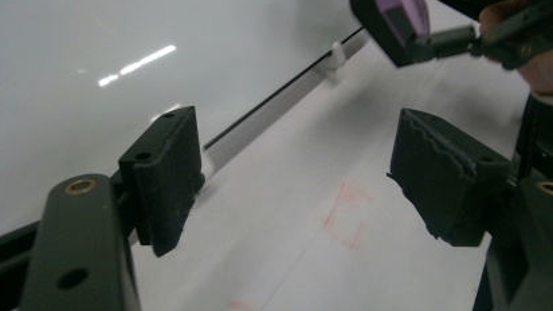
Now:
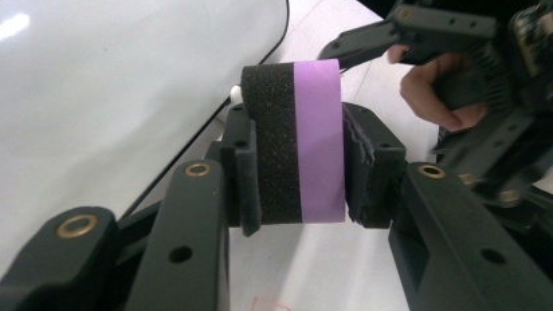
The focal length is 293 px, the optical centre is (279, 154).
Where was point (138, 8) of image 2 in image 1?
out of view
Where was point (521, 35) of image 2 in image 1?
out of view
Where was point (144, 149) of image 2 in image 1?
[279, 62]
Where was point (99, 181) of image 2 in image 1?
[256, 71]
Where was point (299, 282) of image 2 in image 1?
[378, 184]
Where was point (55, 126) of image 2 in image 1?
[242, 28]
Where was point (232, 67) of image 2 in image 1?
[335, 29]
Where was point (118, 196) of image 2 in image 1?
[263, 85]
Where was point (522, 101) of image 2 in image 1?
out of view
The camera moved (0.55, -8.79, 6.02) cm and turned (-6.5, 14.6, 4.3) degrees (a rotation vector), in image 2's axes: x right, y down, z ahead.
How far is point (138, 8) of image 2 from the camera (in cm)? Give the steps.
In image 1: out of view, so can't triangulate
Depth by eye ≈ 12.9 cm
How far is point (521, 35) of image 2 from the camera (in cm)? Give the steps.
In image 1: out of view, so can't triangulate
Depth by eye ≈ 13.6 cm
